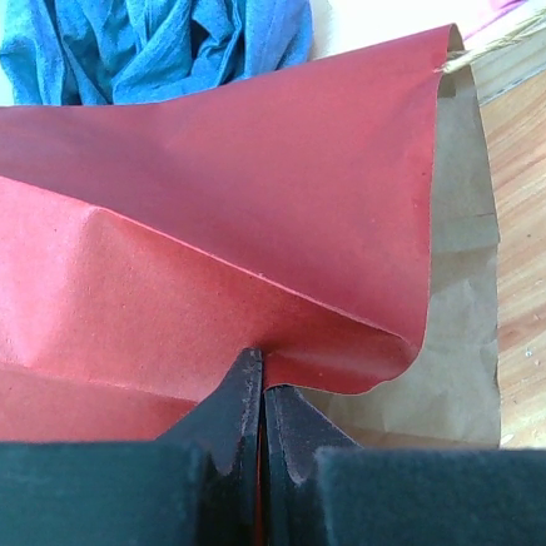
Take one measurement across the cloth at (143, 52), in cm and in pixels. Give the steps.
Actual size ≈ 23.4 cm
Endpoints: (0, 52), (308, 52)
Size in the image = 308 - 0 = 308 px
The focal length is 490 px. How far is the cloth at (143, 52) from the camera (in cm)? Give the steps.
Distance from the camera = focal length × actual size / size in the image = 490 × 23.4 / 308 = 37.2 cm
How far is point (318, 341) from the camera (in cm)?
14.4
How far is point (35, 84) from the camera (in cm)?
38.2
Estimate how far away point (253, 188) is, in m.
0.156
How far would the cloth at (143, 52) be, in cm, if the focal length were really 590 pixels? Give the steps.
Distance from the camera = focal length × actual size / size in the image = 590 × 23.4 / 308 = 44.8 cm
